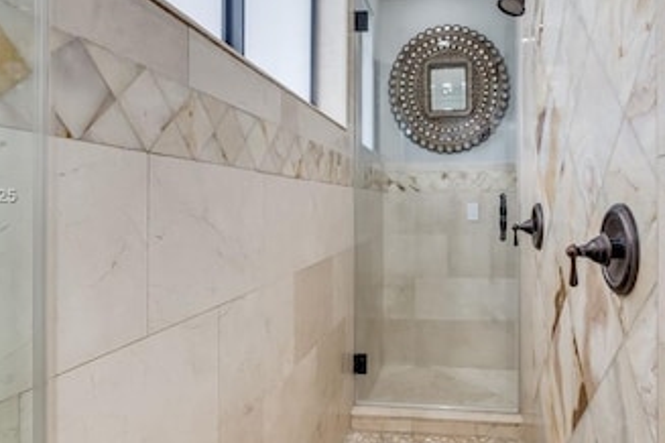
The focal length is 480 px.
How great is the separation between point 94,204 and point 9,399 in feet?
0.80

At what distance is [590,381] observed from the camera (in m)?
1.01

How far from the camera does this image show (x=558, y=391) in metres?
1.33

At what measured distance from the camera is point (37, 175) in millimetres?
632

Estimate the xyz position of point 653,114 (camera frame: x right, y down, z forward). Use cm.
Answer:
(52, -17, 69)

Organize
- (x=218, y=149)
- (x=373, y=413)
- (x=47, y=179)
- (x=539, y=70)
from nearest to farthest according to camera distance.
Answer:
1. (x=47, y=179)
2. (x=218, y=149)
3. (x=539, y=70)
4. (x=373, y=413)

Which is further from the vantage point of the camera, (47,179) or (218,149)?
(218,149)

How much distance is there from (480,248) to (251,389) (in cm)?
181

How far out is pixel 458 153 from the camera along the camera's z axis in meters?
2.71

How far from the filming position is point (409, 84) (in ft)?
8.97

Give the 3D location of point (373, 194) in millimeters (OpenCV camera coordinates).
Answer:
(254, -156, 2585)

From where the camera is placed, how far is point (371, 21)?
2516 mm

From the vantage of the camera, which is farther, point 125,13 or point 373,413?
point 373,413

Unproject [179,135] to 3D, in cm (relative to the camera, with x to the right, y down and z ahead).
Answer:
(-25, -15, 89)

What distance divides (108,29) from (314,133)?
3.09 ft

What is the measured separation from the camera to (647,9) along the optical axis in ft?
2.28

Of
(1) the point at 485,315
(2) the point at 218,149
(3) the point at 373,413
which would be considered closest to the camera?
(2) the point at 218,149

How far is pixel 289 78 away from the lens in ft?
5.95

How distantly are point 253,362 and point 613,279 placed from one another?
0.82 meters

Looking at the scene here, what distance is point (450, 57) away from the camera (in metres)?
2.67

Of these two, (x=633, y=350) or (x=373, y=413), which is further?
(x=373, y=413)

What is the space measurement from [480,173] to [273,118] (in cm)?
171

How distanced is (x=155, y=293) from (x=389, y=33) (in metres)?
2.40
